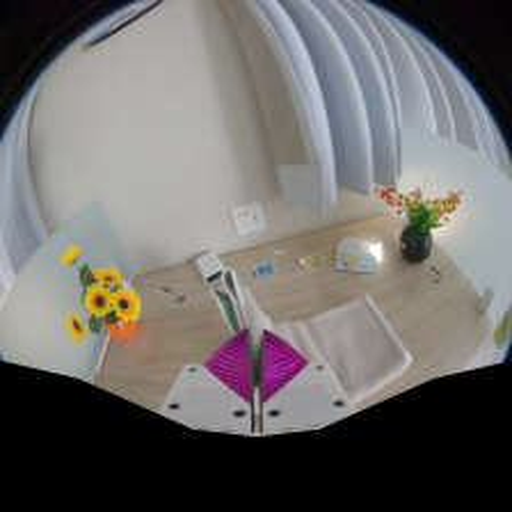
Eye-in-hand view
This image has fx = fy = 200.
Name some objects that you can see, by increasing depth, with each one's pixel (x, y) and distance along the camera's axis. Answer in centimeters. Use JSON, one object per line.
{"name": "yellow sunflower", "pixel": [97, 298], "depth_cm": 29.0}
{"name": "beige towel", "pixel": [355, 339], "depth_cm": 29.6}
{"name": "yellow sunflower", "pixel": [126, 305], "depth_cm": 33.0}
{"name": "yellow sunflower", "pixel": [106, 275], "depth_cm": 35.5}
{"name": "black vase", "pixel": [414, 248], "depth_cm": 37.7}
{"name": "orange vase", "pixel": [124, 330], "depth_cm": 38.2}
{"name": "small sticker", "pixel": [181, 298], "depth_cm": 50.6}
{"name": "small sticker", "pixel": [312, 261], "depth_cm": 51.2}
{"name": "small sticker", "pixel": [261, 270], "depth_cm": 52.7}
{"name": "white box", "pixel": [211, 268], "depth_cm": 54.1}
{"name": "white wall socket", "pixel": [245, 218], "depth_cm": 57.6}

